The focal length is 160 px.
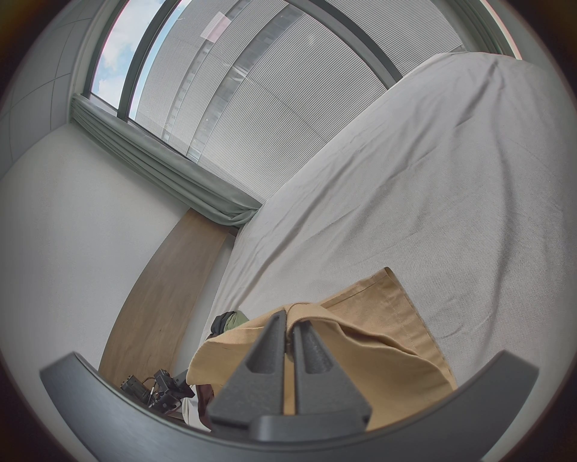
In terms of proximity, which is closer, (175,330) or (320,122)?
(175,330)

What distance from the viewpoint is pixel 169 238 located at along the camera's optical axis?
949 millimetres

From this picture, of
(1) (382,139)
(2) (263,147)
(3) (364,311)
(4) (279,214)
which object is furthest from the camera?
(2) (263,147)

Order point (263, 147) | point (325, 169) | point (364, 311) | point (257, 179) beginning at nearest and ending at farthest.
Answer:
1. point (364, 311)
2. point (325, 169)
3. point (263, 147)
4. point (257, 179)

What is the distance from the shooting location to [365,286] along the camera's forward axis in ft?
0.735

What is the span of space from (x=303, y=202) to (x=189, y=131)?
1096 millimetres

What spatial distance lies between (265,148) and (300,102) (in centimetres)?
38.9

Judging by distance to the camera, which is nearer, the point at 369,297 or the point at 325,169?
the point at 369,297

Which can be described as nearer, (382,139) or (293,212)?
(382,139)

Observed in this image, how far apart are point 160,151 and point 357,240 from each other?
138.9 centimetres

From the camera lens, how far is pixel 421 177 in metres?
0.237

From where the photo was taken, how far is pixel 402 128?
1.130 ft

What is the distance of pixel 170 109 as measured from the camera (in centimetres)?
82.0

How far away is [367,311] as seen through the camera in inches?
8.04

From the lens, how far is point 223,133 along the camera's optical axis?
0.961m

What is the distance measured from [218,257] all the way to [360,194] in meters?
1.129

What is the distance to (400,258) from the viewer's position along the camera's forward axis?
0.209 meters

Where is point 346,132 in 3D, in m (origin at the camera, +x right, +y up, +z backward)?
(0.304, 0.508, -0.690)

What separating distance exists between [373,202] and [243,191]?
113.1 centimetres

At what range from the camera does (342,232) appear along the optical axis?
34.9 centimetres

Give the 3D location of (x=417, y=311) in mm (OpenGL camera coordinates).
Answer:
(164, -102, -148)

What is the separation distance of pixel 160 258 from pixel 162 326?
1.405ft

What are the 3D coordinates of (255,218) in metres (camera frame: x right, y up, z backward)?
(-0.237, 0.094, -1.142)
